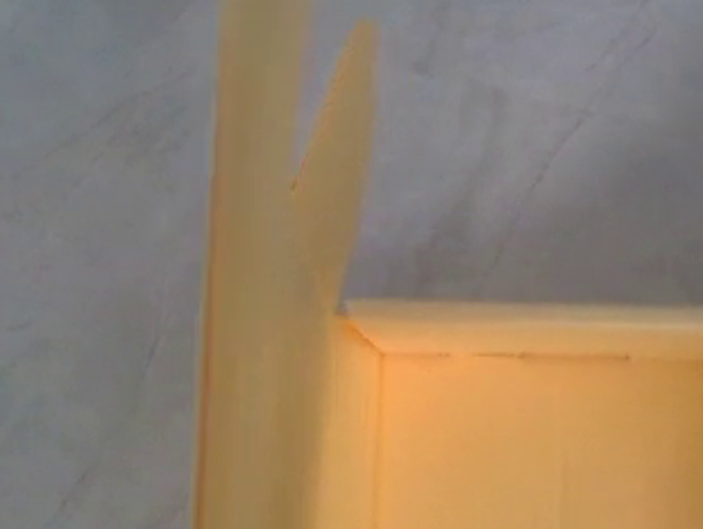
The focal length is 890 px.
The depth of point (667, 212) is 0.237 m.
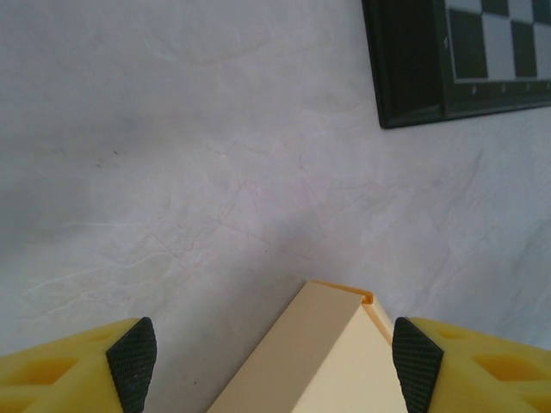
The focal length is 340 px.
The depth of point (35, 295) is 0.116 m.
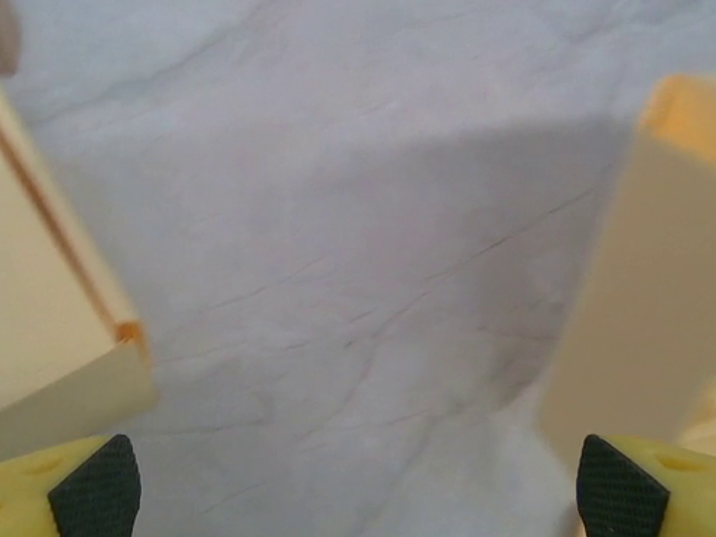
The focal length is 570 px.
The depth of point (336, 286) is 0.204 m.
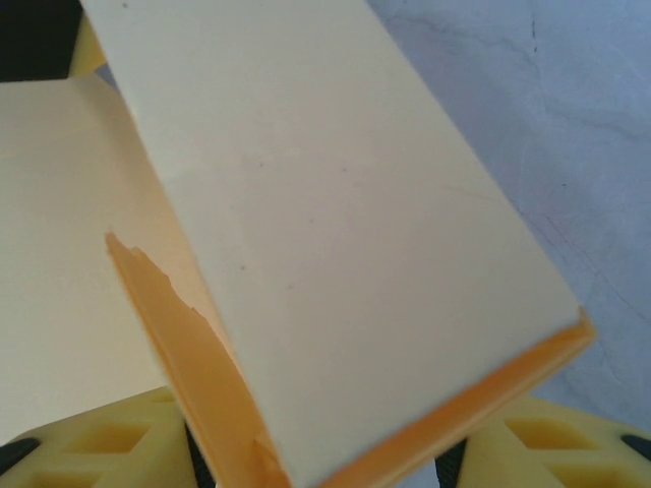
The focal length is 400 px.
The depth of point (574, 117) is 0.177 m.
